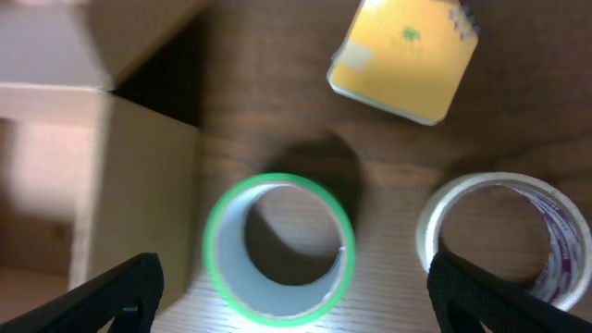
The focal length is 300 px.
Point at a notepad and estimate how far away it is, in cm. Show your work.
Location: (401, 58)
Edge pixels: (351, 28), (464, 72)
Size in the image = √((464 - 351)² + (72 - 28)²) = 121 px
True size ≈ 7.8 cm
Depth = focal length × true size / size in the image = 300 × 7.8 / 121 = 19.3 cm
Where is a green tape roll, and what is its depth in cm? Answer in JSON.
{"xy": [280, 305], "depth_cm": 18.6}
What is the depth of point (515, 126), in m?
0.20
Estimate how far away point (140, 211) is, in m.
0.17
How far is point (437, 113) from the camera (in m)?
0.19
